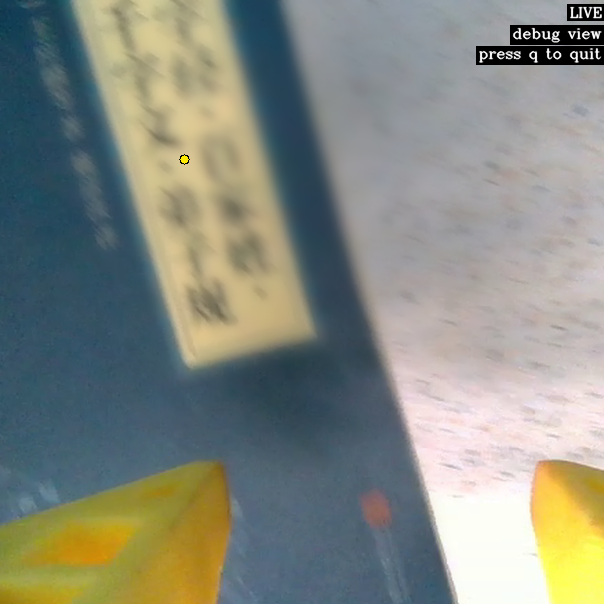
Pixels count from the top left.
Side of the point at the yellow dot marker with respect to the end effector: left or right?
left
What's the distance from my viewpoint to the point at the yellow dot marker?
about 4.3 inches
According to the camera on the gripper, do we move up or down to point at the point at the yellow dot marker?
up
